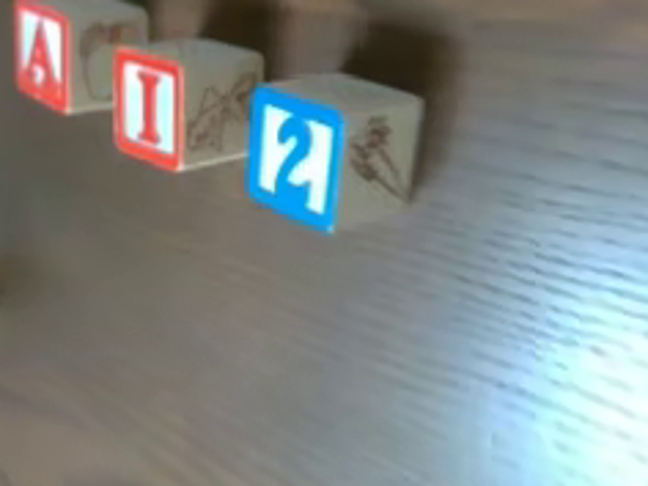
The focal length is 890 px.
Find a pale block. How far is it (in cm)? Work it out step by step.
Position in the image: (333, 124)
Edges: (251, 144), (412, 162)
Span in the image = √((412 − 251)² + (162 − 144)²) = 162 px
Actual span ≈ 4.0 cm
Depth = focal length × actual span ÷ span in the image = 890 × 4.0 ÷ 162 = 22.0 cm
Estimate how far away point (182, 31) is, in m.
0.271
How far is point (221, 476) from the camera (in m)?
0.318
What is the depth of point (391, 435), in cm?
25.6
